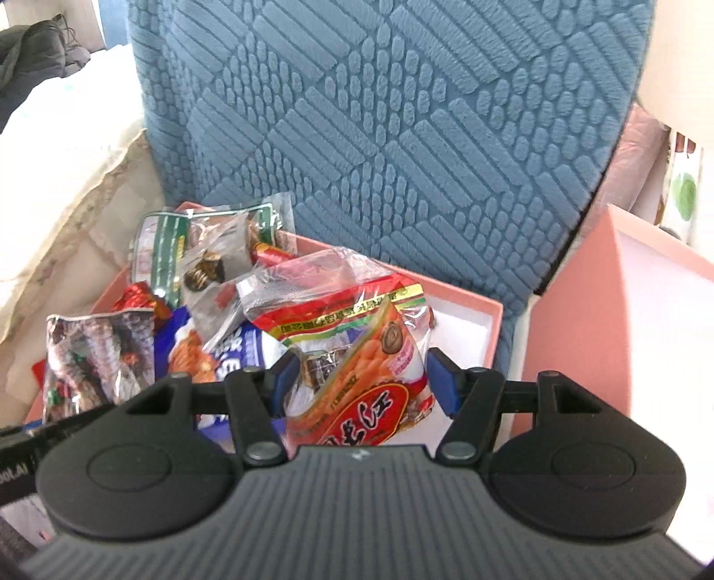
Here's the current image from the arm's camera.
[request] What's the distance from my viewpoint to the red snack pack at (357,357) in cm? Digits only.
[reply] 12
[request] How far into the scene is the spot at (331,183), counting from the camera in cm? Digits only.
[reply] 23
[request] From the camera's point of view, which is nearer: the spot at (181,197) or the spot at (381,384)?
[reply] spot at (381,384)
